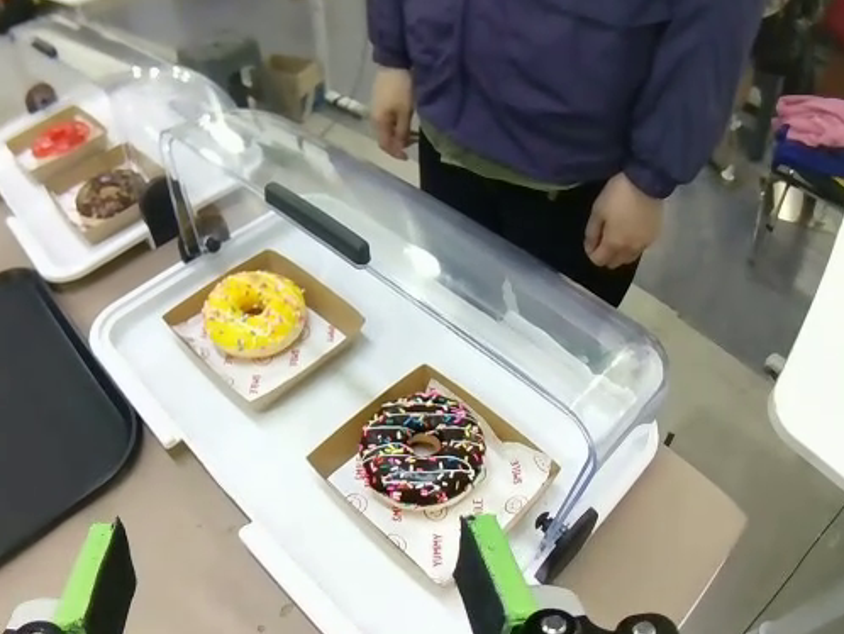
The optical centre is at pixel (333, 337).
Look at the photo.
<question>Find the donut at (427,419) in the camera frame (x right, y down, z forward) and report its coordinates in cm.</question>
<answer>[7.0, 6.1, 44.9]</answer>
